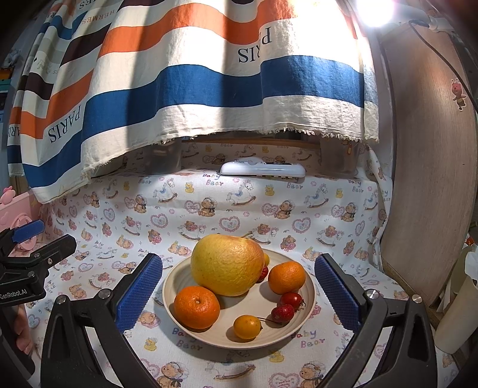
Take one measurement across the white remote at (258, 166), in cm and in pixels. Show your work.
True size ≈ 13.5 cm
Edge pixels: (222, 165), (304, 169)
Size in pixels = √((304 - 222)² + (169 - 165)²) = 82 px
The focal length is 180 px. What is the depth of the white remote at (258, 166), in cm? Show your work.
Depth = focal length · true size / size in pixels = 180 · 13.5 / 82 = 29.6 cm
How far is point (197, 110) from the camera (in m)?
0.233
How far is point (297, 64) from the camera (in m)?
0.191
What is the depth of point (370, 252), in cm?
32.5
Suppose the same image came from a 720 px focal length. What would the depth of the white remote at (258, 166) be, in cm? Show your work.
Depth = focal length · true size / size in pixels = 720 · 13.5 / 82 = 118.5 cm
